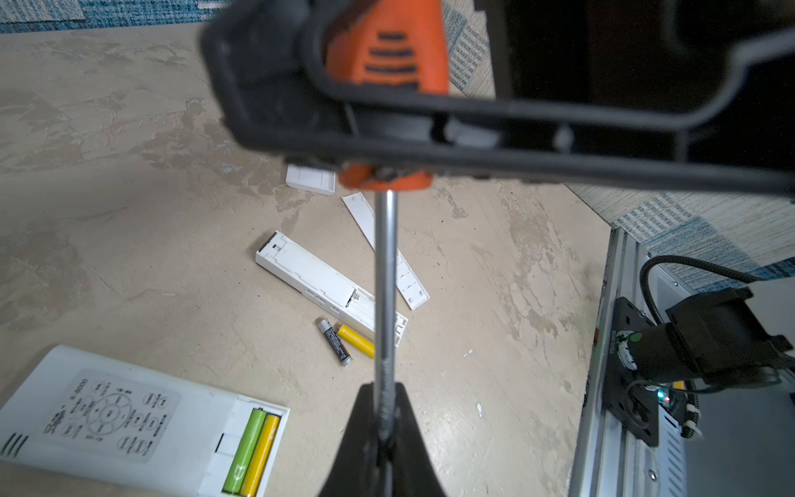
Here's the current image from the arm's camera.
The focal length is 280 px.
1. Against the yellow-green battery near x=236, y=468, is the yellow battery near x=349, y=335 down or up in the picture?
up
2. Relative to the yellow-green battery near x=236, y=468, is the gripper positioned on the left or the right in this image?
right
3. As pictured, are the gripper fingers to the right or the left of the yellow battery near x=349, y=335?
right
